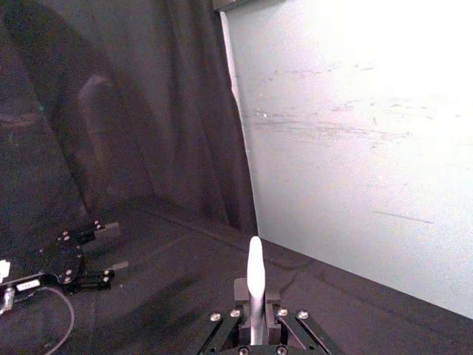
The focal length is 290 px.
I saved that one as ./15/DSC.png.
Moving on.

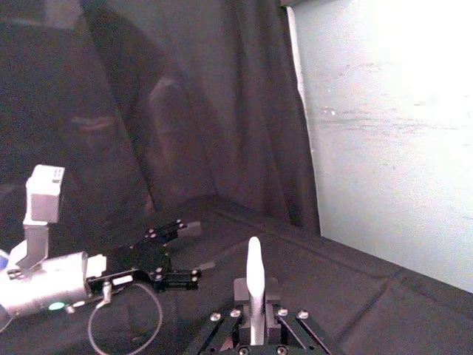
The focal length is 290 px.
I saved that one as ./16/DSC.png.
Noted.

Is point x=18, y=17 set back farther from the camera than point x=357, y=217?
no
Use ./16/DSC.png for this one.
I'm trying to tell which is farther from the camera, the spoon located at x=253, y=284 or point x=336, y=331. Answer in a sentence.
Comparing how far the spoon located at x=253, y=284 and point x=336, y=331 are from the camera, the farther is point x=336, y=331.
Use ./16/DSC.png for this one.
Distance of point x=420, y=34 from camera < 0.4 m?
no
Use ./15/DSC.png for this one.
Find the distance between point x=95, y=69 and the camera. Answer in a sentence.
Point x=95, y=69 sits 0.735 m from the camera.
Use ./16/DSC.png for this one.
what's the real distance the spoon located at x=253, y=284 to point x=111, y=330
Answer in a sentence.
The direct distance between the spoon located at x=253, y=284 and point x=111, y=330 works out to 0.386 m.
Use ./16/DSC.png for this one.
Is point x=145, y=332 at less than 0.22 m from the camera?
no
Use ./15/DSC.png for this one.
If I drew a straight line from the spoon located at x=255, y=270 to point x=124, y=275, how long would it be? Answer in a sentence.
The actual distance between the spoon located at x=255, y=270 and point x=124, y=275 is close to 0.440 m.
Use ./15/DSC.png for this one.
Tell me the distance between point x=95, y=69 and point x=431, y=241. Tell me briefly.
Straight-line distance, point x=95, y=69 to point x=431, y=241: 0.893 m.
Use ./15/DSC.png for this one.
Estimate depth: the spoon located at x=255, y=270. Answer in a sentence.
The distance between the lens and the spoon located at x=255, y=270 is 0.149 m.
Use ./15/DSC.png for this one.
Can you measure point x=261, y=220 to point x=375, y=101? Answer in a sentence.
The distance separating point x=261, y=220 and point x=375, y=101 is roughly 0.534 m.
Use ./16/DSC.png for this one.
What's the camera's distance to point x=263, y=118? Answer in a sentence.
The range from the camera to point x=263, y=118 is 0.854 m.
